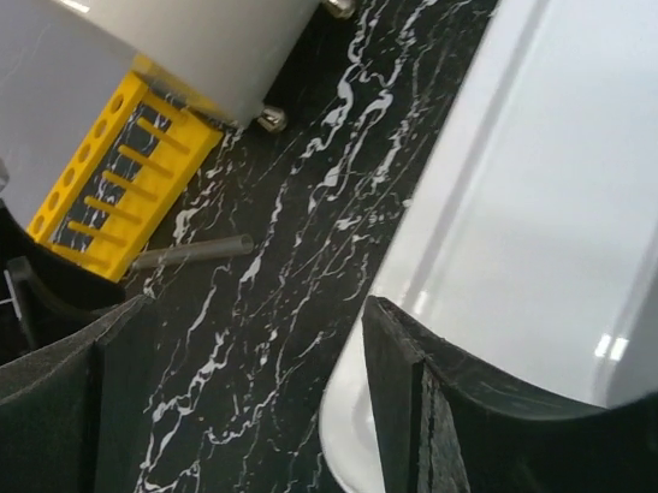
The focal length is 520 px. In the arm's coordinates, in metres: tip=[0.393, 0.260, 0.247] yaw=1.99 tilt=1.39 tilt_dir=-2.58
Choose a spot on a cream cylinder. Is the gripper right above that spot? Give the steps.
Cream cylinder: pixel (203, 12)
Where the gripper would land: (382, 358)
Gap right in the picture ≈ -0.110 m
Gap up in the picture ≈ 0.267 m
Picture right, in the arm's axes = (cos(yaw), sin(yaw)) = (cos(1.99), sin(1.99)) = (-0.407, 0.913)
Picture up, in the arm's axes = (-sin(yaw), cos(yaw)) = (-0.913, -0.407)
Move = gap right * picture right + gap up * picture up = -0.110 * (-0.407, 0.913) + 0.267 * (-0.913, -0.407) = (-0.199, -0.209) m
Goal = tip + move = (0.393, 0.260) + (-0.199, -0.209) = (0.194, 0.051) m
Distance to move = sqrt((-0.199)^2 + (-0.209)^2) = 0.289 m
Lined up (within 0.02 m)? 0.289 >= 0.02, so no
